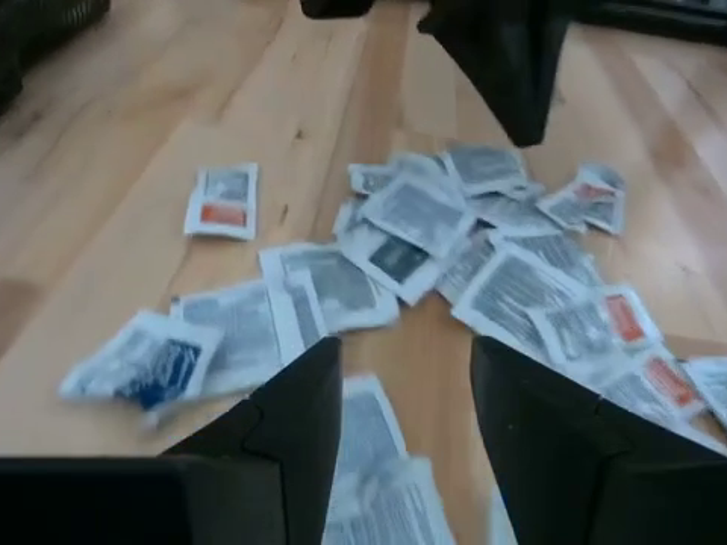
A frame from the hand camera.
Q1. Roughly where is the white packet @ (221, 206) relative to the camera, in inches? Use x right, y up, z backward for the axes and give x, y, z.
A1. (-2.8, 1.4, -9.7)

